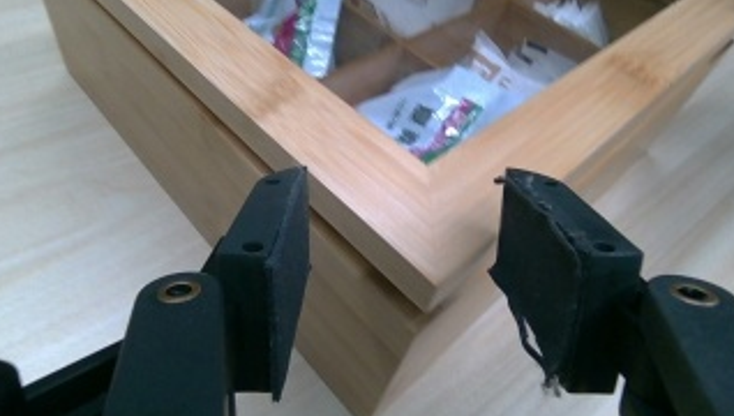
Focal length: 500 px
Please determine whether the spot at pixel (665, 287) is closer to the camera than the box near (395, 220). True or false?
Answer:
true
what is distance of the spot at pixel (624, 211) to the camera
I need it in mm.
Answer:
That's 256 millimetres.
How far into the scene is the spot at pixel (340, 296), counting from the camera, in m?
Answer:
The spot at pixel (340, 296) sits about 0.127 metres away.
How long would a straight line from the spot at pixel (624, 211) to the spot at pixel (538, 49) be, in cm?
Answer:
Best guess: 9.7 centimetres.
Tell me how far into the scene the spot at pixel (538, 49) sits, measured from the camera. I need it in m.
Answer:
About 0.222 metres from the camera.
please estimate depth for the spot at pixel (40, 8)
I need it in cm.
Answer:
That's 28.6 centimetres.
